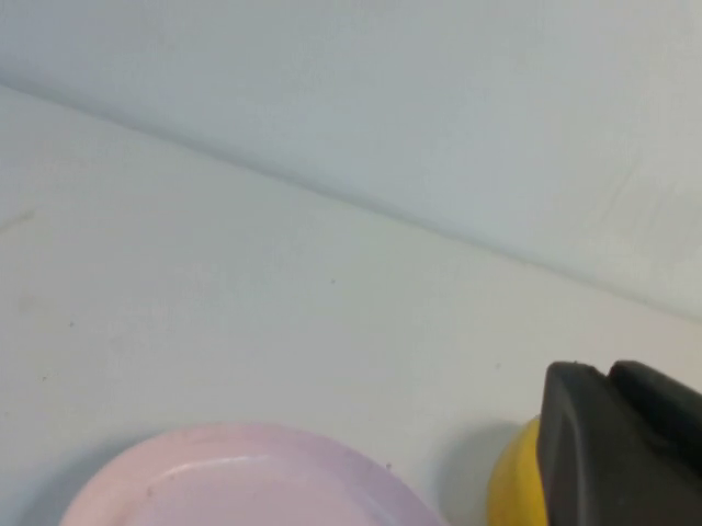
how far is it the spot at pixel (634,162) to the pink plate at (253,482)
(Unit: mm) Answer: 570 mm
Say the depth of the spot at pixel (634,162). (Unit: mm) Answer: 717 mm
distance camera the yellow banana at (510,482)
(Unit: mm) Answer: 350 mm
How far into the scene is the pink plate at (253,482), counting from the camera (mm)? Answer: 329 mm
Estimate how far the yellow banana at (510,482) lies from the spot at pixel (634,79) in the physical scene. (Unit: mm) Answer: 487 mm
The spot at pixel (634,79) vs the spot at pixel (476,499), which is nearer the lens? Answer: The spot at pixel (476,499)
